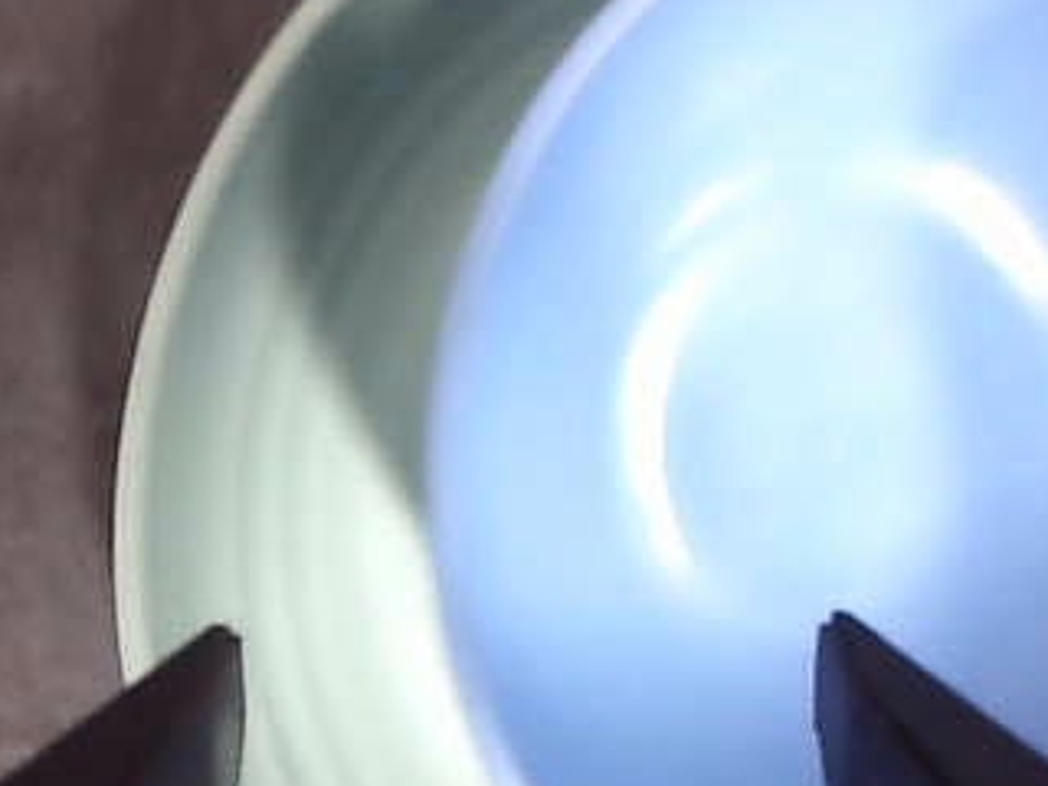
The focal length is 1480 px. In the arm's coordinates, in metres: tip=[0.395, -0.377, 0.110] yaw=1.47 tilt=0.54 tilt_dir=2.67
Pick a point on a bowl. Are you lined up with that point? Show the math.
Bowl: pixel (1016, 257)
Where the gripper would land: (486, 638)
Error right in the picture ≈ 0.085 m
Error up in the picture ≈ 0.050 m
Picture right, in the arm's axes = (cos(yaw), sin(yaw)) = (cos(1.47), sin(1.47)) = (0.101, 0.995)
Picture up, in the arm's axes = (-sin(yaw), cos(yaw)) = (-0.995, 0.101)
Move = error right × picture right + error up × picture up = 0.085 × (0.101, 0.995) + 0.050 × (-0.995, 0.101) = (-0.041, 0.090) m
Goal = tip + move = (0.395, -0.377) + (-0.041, 0.090) = (0.354, -0.287) m
Length of the move = √((-0.041)² + 0.090²) = 0.099 m
Lined up (within 0.02 m)? 0.099 ≥ 0.02, so no
